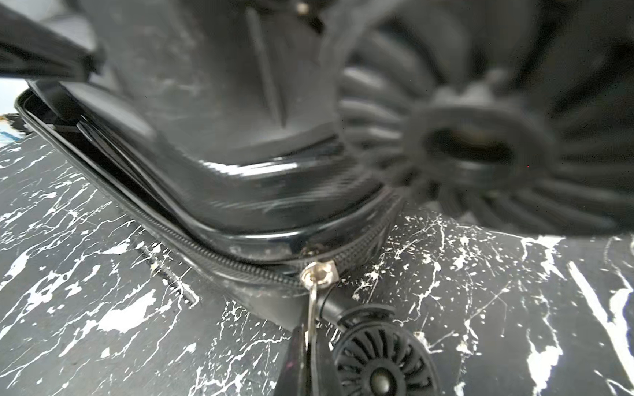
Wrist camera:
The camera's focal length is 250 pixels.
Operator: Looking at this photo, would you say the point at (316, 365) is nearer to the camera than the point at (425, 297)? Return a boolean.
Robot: True
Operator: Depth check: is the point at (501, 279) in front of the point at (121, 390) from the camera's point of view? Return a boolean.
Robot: False
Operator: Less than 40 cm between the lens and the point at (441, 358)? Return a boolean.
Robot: True
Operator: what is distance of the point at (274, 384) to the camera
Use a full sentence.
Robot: Looking through the camera, the point at (274, 384) is about 15.2 cm away.
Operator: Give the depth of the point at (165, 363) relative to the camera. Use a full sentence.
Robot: The point at (165, 363) lies at roughly 16.4 cm from the camera.
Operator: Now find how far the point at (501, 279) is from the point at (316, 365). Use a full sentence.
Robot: In the real scene, the point at (316, 365) and the point at (501, 279) are separated by 17.9 cm, point to point.
